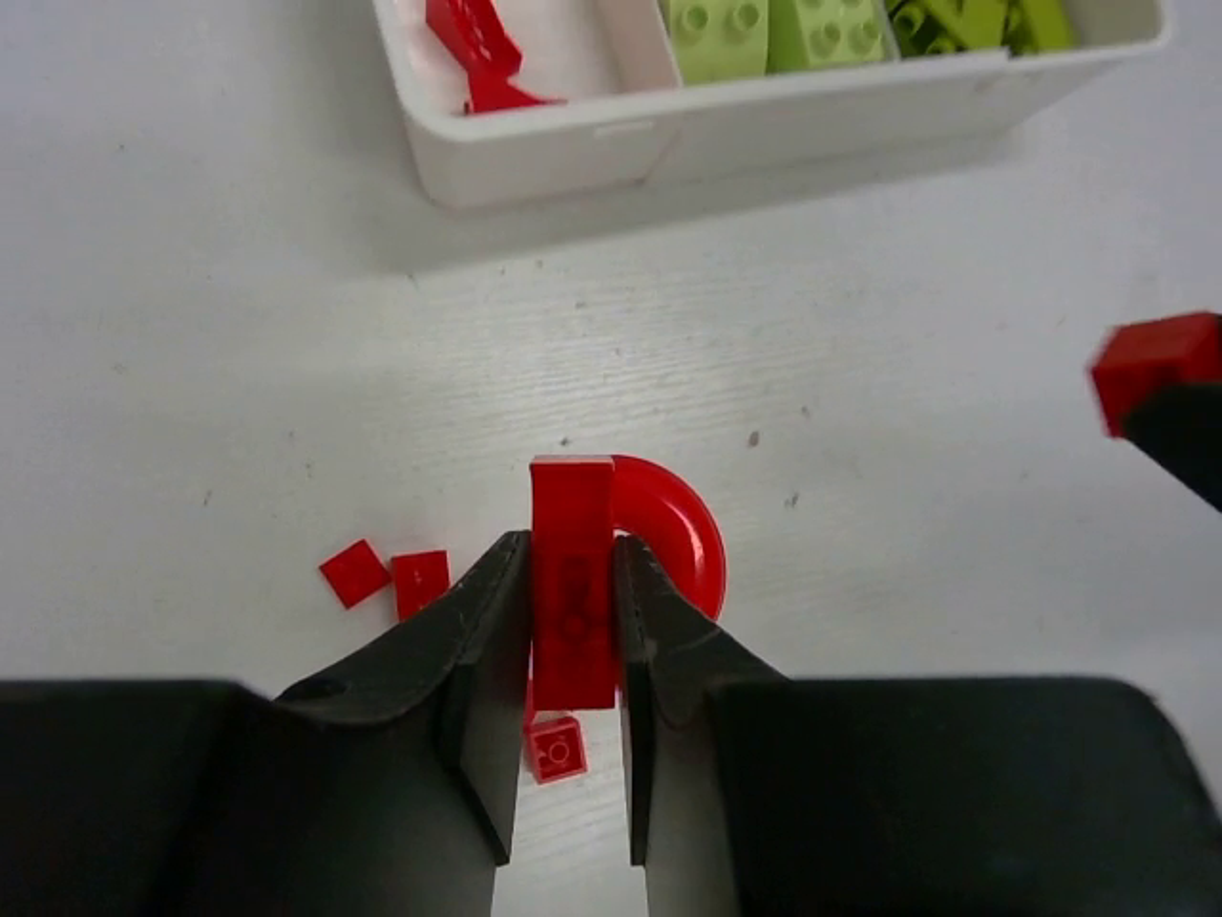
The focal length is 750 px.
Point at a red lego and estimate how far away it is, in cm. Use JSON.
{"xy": [358, 574], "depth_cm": 22.5}
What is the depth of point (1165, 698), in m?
0.313
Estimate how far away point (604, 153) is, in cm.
22.9
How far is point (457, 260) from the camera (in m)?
0.248
